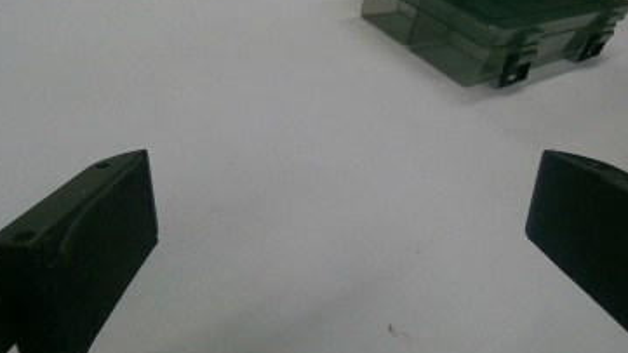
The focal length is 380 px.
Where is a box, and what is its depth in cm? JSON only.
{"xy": [486, 13], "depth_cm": 26.4}
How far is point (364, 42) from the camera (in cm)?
30.4
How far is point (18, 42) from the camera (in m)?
0.237
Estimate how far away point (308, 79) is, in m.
0.252
